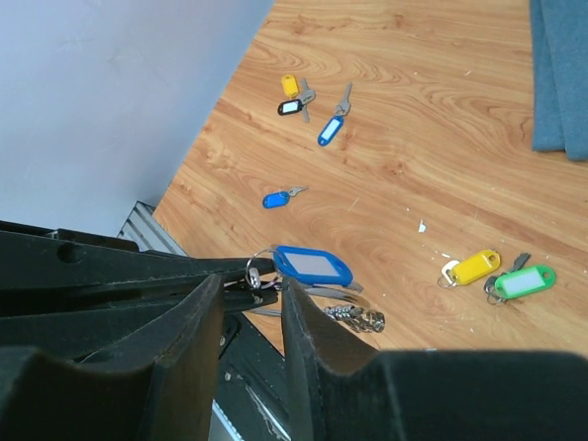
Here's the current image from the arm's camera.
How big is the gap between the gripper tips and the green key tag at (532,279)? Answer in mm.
319 millimetres
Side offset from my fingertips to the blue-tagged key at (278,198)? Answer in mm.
right 22 millimetres
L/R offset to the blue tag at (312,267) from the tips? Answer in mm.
right 25 millimetres
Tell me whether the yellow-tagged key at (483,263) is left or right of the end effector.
right
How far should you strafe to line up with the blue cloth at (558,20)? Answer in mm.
right 300 millimetres
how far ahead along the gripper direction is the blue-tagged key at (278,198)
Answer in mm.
329 millimetres
